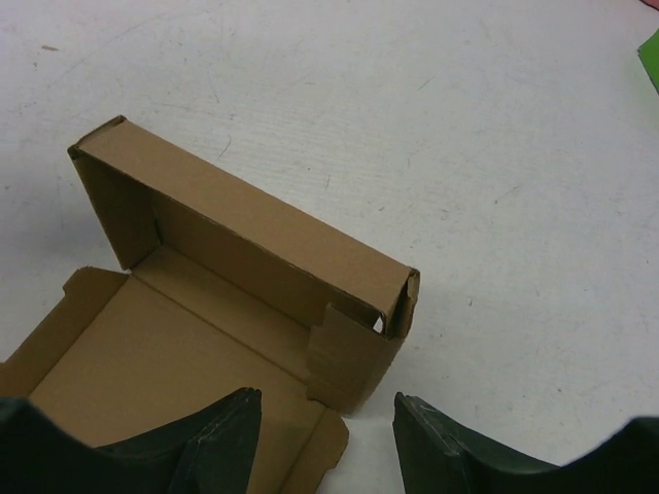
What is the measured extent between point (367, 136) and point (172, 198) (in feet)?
0.499

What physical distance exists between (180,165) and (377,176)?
128 mm

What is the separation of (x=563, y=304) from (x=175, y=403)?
0.200 meters

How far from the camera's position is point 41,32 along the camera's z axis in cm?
28.8

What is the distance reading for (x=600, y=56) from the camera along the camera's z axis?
0.298 m

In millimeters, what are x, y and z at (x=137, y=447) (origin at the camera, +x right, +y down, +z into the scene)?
(-35, 37, 73)

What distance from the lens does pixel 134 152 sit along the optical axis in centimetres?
14.7

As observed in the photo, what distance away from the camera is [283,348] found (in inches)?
7.74

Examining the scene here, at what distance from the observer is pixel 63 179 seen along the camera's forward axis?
0.768ft

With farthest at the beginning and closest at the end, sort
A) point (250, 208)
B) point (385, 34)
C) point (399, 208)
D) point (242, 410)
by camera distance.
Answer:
point (385, 34) > point (399, 208) > point (250, 208) > point (242, 410)

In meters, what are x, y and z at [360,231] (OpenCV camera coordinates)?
(0.019, -0.008, 0.227)

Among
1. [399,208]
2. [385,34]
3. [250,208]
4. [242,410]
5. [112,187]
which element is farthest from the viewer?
[385,34]

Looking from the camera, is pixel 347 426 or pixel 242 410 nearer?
pixel 242 410

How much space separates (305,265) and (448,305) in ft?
0.360

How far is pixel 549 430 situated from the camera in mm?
184

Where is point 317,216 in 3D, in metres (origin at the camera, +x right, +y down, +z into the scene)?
(-0.006, -0.016, 0.230)

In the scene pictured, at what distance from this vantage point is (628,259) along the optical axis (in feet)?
0.735

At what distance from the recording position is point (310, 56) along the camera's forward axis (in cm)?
28.7

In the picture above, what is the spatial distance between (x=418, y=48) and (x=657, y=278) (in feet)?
0.695

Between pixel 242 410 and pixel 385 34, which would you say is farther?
pixel 385 34

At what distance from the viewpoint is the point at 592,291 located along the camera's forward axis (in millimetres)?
215

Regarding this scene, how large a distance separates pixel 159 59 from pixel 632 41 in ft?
1.158
